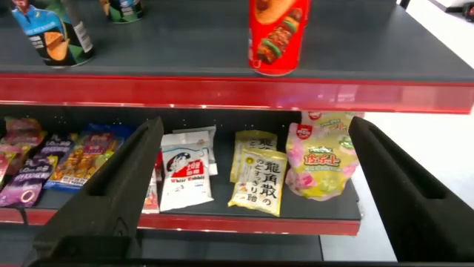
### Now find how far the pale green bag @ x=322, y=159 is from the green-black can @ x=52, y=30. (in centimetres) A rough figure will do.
Roughly 53 cm in a straight line.

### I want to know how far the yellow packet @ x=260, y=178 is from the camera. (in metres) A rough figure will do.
Depth: 0.64 m.

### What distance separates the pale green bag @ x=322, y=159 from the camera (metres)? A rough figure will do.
0.56 m from the camera.

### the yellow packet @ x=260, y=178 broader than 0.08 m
yes

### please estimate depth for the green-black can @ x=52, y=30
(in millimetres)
288 mm or so.

